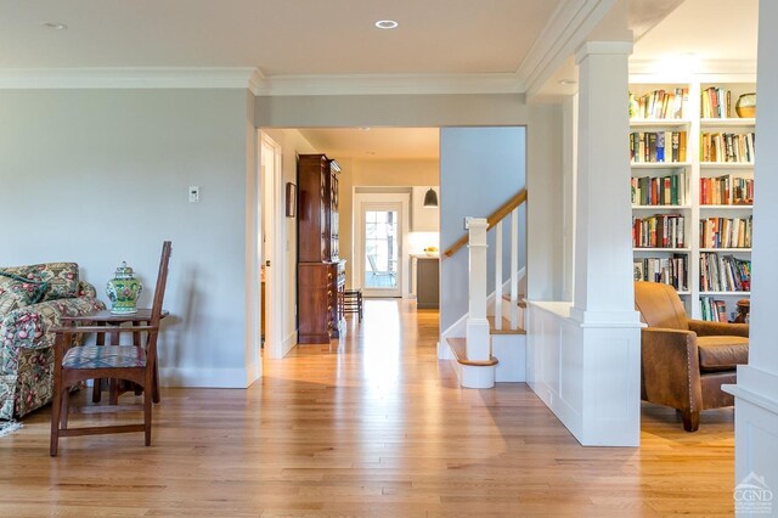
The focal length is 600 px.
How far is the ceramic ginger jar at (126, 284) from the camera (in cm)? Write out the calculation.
Endpoints: (124, 261), (124, 313)
Physical size ~ 34.5 cm
Size in pixels = 313 - 261 = 52 px
Depth = focal length * physical size / size in pixels = 600 * 34.5 / 52 = 398.1 cm
